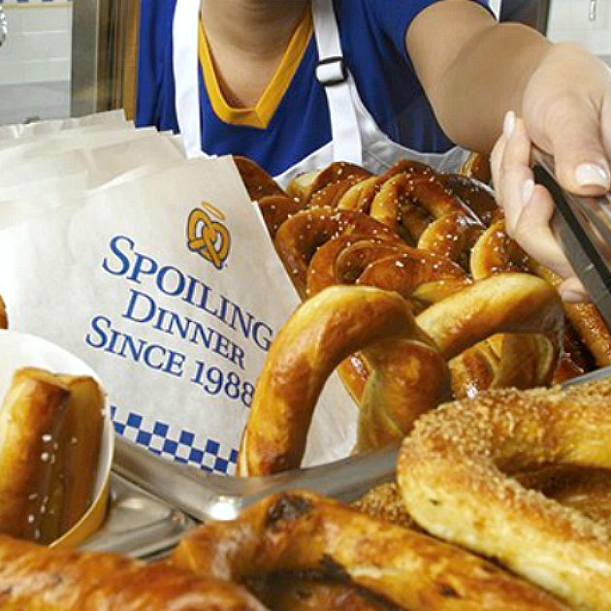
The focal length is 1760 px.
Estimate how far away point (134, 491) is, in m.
0.841
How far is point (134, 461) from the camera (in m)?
0.871
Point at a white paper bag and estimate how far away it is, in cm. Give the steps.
Position in the image: (160, 305)
Opposite edges: (42, 214), (345, 452)
Span in the image = √((345 − 42)² + (452 − 214)²) = 385 px
True span ≈ 21.3 cm
Distance from the camera = focal length × true span ÷ span in the image = 1760 × 21.3 ÷ 385 = 97.4 cm
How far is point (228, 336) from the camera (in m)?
0.991
